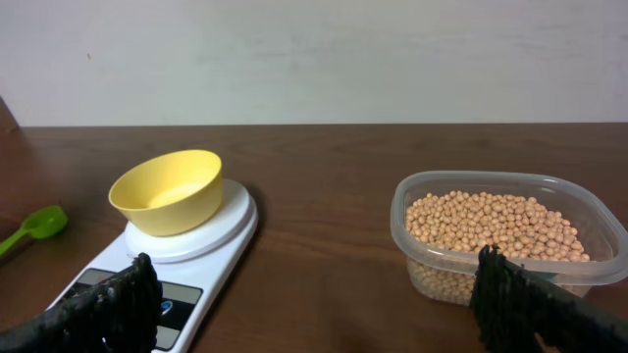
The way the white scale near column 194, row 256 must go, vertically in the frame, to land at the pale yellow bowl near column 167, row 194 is up.
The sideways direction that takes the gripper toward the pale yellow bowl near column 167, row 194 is left.
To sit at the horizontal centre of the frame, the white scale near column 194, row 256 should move right.
